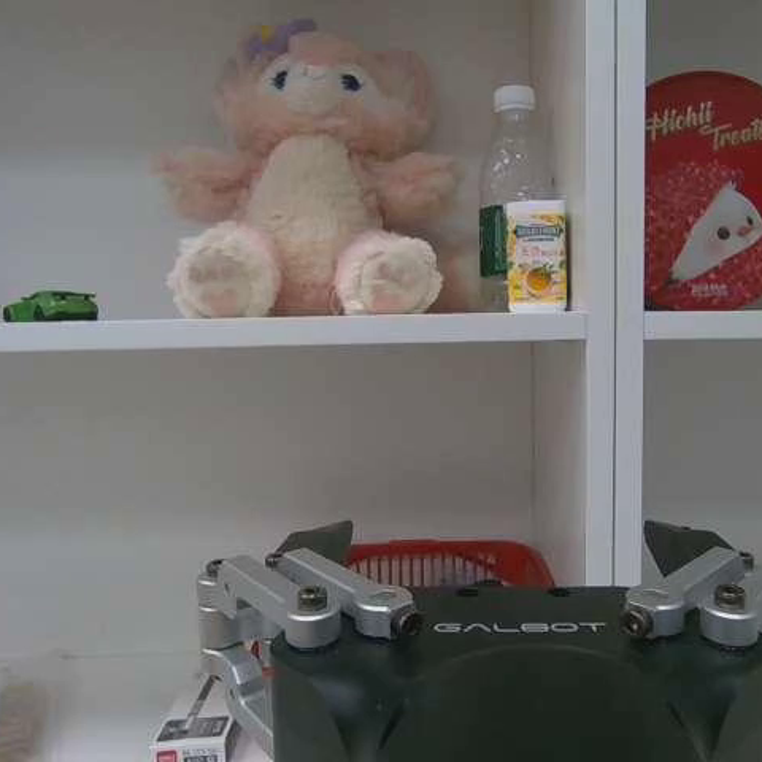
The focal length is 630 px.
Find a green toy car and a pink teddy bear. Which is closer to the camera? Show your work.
Green toy car: at (51, 307), depth ≈ 43.6 cm
Pink teddy bear: at (304, 177), depth ≈ 50.0 cm
Depths: 43.6 < 50.0
Closer: green toy car
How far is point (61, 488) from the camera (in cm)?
63.3
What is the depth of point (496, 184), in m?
0.486
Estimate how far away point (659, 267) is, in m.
0.562
